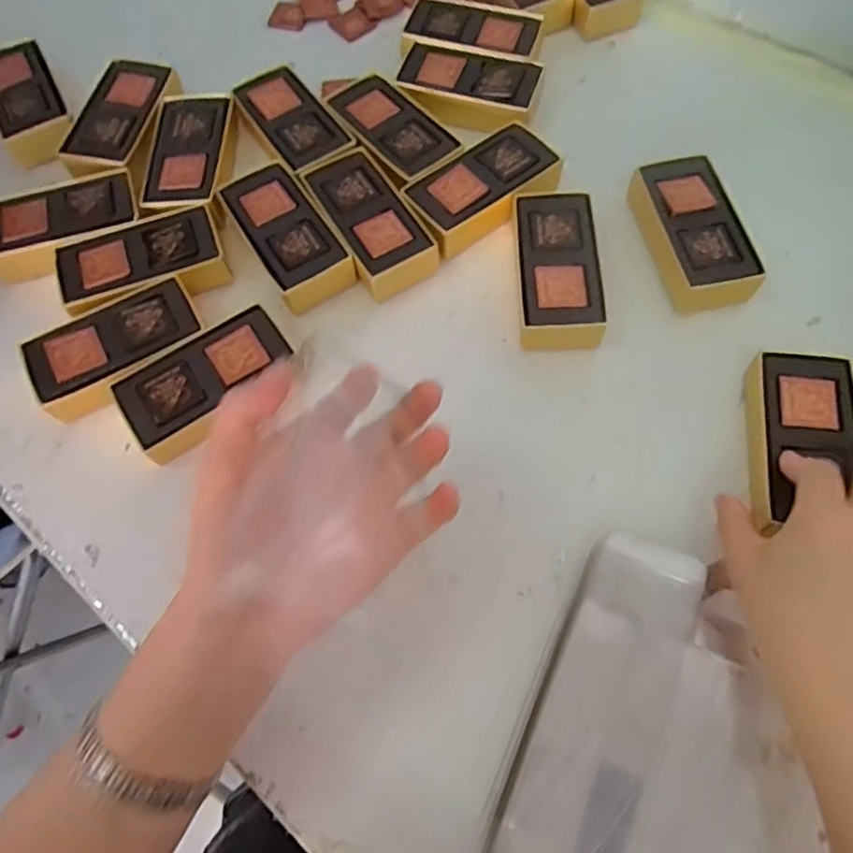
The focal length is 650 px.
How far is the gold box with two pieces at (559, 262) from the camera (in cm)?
46.3
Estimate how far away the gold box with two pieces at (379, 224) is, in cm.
48.4
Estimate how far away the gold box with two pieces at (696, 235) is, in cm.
46.8
